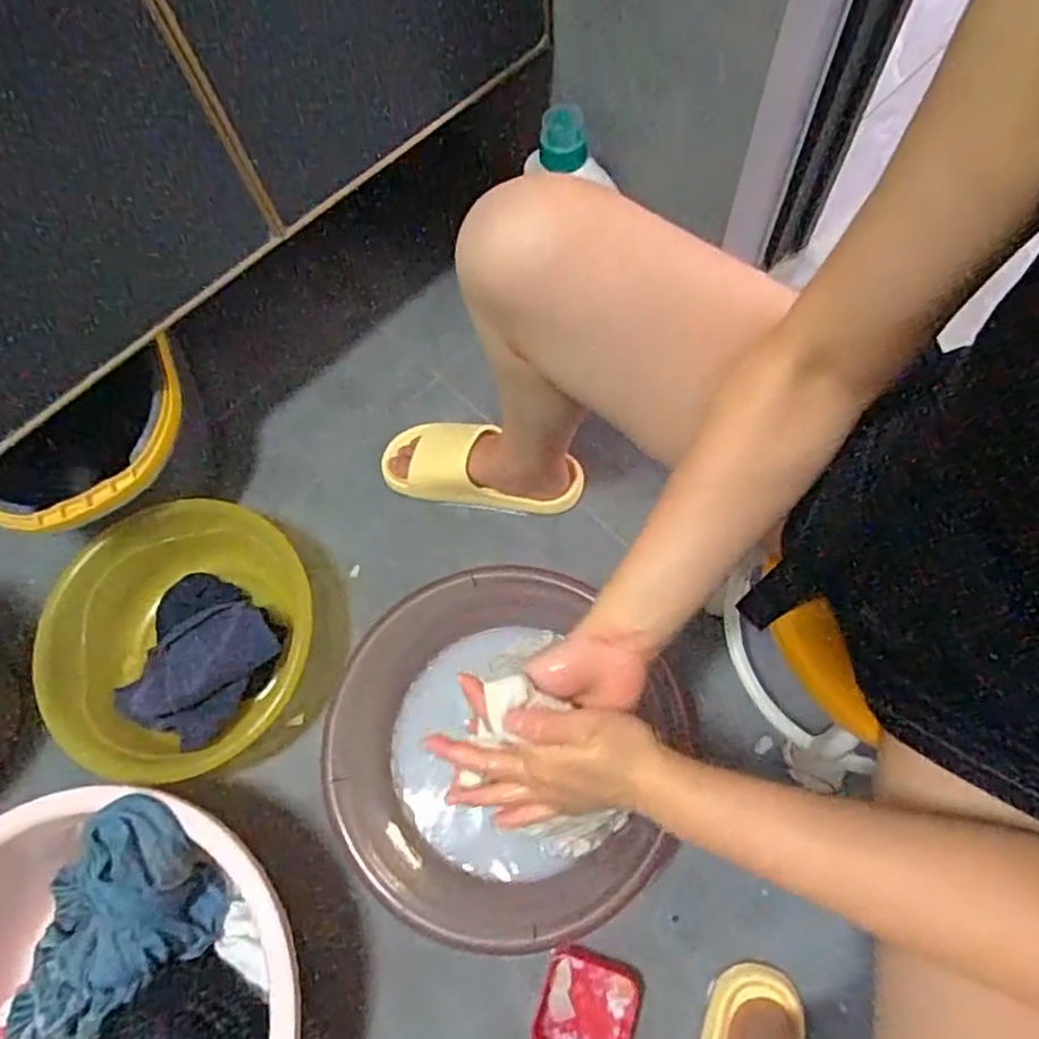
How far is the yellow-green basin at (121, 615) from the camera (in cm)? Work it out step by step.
Edge pixels: (173, 501), (173, 783)
Real size ≈ 31.8 cm
Apparent size = 783 - 501 = 282 px
Focal length ≈ 690 px
Depth = focal length * real size / apparent size = 690 * 31.8 / 282 = 77.8 cm
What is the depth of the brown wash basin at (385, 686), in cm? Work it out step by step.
Edge pixels: (509, 566), (509, 955)
Real size ≈ 40.1 cm
Apparent size = 955 - 566 = 389 px
Depth = focal length * real size / apparent size = 690 * 40.1 / 389 = 71.1 cm
